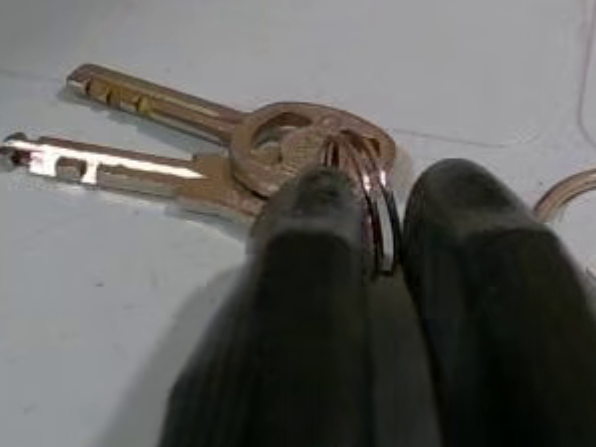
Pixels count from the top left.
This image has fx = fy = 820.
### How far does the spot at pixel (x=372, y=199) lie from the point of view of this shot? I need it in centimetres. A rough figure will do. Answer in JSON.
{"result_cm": 12}

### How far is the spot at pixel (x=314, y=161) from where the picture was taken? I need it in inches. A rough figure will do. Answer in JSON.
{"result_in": 5}

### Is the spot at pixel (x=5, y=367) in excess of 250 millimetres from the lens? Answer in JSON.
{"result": false}

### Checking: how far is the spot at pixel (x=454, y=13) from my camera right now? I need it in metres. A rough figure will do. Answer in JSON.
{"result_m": 0.15}

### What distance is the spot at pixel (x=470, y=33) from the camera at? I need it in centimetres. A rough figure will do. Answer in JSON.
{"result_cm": 14}

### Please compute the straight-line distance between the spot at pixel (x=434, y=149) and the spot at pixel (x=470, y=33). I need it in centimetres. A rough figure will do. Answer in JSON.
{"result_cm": 3}

